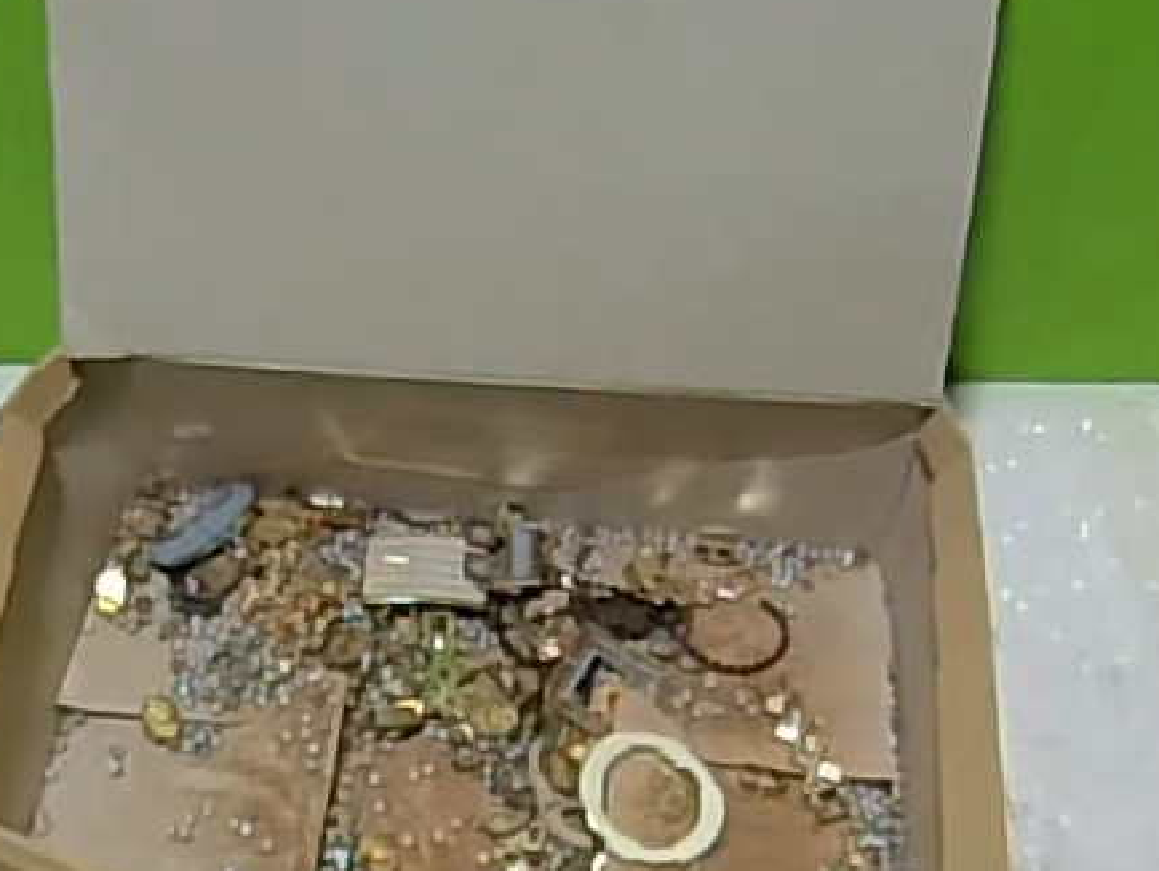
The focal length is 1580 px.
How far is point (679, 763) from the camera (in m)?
0.55
